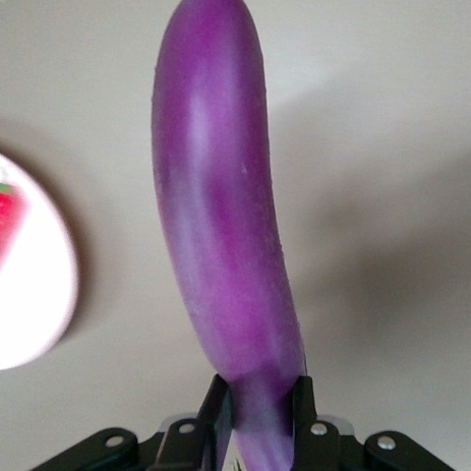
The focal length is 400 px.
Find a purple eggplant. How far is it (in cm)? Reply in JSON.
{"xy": [210, 117], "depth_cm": 10.2}
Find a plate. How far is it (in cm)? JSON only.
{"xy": [20, 315], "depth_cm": 34.1}
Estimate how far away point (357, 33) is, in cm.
27.3
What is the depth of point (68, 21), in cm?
28.4
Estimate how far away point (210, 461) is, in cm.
12.2
